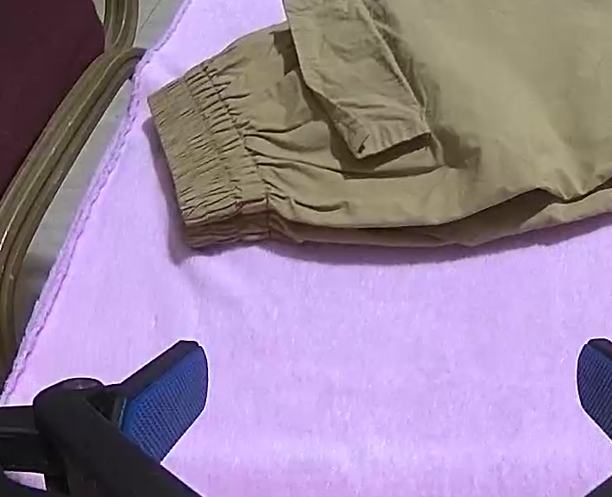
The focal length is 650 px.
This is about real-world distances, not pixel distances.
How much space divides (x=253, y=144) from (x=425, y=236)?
10.7 cm

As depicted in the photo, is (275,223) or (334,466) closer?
(334,466)

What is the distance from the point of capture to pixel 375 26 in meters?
0.35

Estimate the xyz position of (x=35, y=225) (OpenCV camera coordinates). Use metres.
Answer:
(-0.170, -0.012, 0.377)

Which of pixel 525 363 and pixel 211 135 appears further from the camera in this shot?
pixel 211 135

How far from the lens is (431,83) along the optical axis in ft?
1.04

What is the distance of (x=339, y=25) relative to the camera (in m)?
0.36

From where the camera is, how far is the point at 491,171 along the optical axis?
288mm

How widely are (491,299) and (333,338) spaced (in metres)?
0.08

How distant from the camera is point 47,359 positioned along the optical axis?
314mm

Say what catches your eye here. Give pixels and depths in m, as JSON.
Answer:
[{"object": "purple towel", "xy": [395, 330], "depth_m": 0.292}, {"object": "maroon chair", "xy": [18, 76], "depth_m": 0.414}]

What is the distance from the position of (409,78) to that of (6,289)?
26.1 cm

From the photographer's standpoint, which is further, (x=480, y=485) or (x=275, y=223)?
(x=275, y=223)

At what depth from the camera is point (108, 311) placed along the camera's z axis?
12.86 inches

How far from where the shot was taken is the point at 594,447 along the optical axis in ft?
0.78

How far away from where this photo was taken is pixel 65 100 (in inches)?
16.92

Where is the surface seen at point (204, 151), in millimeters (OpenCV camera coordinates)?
(-58, -53, 353)

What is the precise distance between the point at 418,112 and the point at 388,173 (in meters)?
0.03
